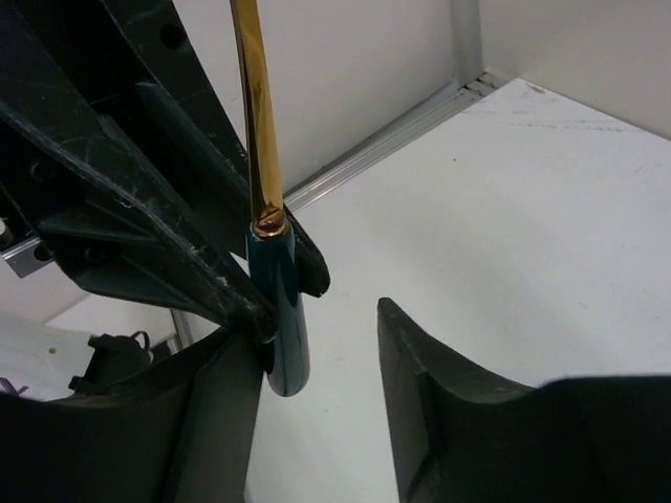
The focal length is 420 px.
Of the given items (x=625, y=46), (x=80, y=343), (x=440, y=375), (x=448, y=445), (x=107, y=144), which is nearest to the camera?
(x=448, y=445)

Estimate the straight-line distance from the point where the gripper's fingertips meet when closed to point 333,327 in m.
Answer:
0.402

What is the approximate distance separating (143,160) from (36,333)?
0.408m

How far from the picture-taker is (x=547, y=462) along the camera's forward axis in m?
0.037

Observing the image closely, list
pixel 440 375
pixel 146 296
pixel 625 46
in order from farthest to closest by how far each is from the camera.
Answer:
pixel 625 46 → pixel 146 296 → pixel 440 375

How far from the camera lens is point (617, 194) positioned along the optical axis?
20.87 inches

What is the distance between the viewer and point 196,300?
11.6cm

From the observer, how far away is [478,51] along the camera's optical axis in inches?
31.24

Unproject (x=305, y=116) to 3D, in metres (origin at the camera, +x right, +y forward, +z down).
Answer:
(-0.059, 0.765, -0.255)

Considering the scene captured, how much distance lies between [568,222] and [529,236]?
5.1cm

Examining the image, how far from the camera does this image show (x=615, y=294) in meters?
0.453

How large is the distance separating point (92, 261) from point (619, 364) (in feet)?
1.535

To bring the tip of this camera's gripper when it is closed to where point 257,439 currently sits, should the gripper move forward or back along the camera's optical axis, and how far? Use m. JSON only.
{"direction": "forward", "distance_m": 0.334}

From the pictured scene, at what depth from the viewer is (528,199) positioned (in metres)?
0.570

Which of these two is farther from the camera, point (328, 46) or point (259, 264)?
point (328, 46)

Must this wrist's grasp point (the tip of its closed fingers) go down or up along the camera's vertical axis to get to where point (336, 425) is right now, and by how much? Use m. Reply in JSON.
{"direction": "down", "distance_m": 0.173}

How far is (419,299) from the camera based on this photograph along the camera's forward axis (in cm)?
52.9

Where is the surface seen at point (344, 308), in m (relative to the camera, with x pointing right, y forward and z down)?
(0.009, 0.556, 0.072)

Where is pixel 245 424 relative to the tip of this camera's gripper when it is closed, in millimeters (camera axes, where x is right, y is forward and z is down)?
(-20, -36, 28)

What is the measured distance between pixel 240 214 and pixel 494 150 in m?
0.616

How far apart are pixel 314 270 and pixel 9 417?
0.251 feet

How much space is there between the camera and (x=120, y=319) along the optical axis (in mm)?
679

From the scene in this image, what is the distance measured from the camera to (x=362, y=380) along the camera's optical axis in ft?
1.595

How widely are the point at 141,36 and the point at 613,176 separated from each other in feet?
2.003

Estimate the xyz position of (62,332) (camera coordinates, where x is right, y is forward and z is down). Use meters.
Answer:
(-0.284, 0.423, 0.081)

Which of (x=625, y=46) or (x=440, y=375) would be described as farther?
(x=625, y=46)

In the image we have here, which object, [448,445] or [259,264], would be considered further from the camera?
[259,264]
